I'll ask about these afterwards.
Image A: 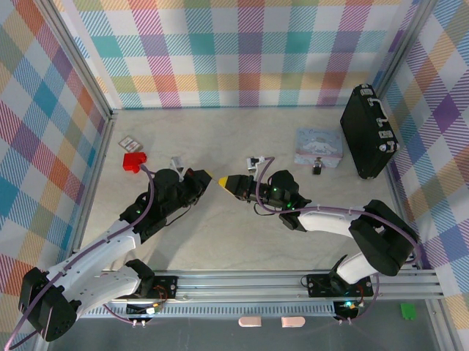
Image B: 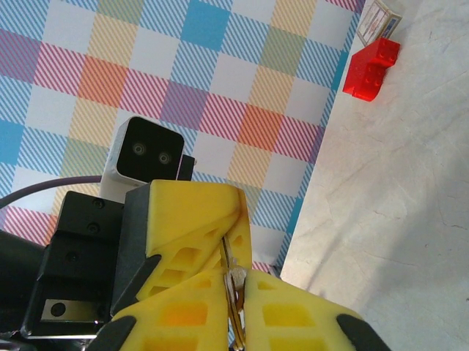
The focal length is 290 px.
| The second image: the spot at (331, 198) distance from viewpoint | 491mm |
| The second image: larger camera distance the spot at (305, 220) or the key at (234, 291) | the spot at (305, 220) |
